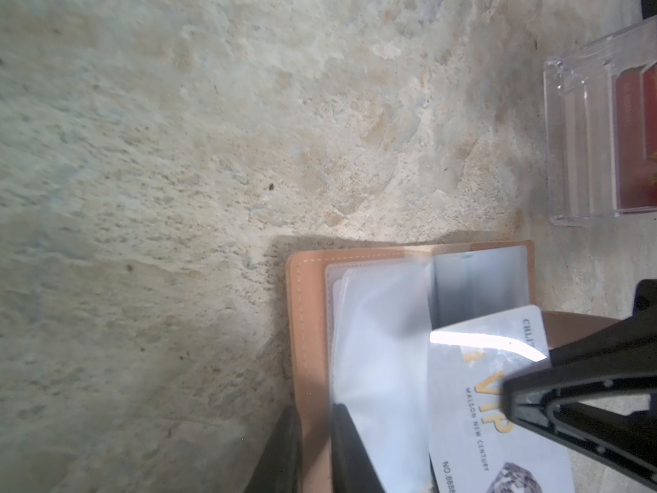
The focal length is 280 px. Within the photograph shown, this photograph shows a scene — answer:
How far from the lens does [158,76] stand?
0.08 m

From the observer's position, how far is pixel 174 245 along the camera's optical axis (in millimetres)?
78

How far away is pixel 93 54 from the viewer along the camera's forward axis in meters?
0.07

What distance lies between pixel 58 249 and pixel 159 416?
0.160ft

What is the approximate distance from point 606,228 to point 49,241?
1.159 ft

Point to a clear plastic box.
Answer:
(580, 140)

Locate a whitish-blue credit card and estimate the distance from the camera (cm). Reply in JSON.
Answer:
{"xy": [483, 409], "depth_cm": 12.6}

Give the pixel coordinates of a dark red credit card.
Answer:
(649, 128)

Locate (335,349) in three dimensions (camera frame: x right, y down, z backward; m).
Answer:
(0.002, 0.036, -0.102)

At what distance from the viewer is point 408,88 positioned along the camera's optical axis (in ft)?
0.43

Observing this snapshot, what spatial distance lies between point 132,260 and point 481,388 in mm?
145

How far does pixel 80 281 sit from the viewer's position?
67 millimetres

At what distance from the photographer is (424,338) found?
122mm

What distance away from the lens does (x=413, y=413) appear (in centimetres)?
11.6

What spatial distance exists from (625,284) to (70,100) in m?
0.39

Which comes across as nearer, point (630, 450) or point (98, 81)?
point (98, 81)

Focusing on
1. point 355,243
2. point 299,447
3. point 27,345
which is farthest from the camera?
point 355,243

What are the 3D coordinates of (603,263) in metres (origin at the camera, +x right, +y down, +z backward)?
(0.227, 0.014, -0.240)

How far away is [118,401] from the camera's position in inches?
2.69

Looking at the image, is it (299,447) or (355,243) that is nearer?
(299,447)
